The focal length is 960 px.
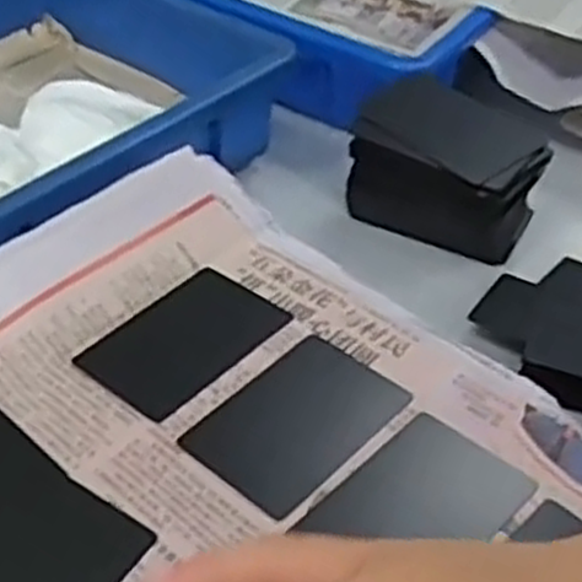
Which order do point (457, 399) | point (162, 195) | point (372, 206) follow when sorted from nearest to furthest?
point (457, 399)
point (162, 195)
point (372, 206)

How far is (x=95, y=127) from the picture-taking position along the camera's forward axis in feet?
1.715

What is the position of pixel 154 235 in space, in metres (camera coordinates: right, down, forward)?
(-0.063, -0.025, 0.440)

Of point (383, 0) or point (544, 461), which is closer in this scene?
point (544, 461)

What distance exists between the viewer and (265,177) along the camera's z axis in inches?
21.77

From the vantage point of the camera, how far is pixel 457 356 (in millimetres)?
411

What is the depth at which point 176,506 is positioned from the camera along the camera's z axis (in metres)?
0.343

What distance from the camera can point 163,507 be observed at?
0.342 metres

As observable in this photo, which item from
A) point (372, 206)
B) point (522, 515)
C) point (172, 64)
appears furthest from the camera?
point (172, 64)

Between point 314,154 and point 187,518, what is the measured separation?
0.300 m

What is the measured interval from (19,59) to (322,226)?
0.262 m

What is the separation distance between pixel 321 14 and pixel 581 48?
20.4cm

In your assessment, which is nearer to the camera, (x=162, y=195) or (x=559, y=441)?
(x=559, y=441)

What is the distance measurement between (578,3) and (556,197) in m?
0.114

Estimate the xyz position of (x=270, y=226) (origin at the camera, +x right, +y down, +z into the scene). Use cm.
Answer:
(-1.0, -3.0, 46.7)

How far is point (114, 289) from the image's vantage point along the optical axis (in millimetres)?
418

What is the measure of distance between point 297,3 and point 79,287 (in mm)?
387

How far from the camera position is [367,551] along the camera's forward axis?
232 millimetres

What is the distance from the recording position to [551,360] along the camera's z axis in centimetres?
44.5

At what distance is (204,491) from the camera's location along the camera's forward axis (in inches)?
13.76

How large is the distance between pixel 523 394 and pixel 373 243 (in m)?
0.150

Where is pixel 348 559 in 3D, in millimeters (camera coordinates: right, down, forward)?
(14, 65, 230)

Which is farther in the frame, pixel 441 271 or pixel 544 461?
pixel 441 271
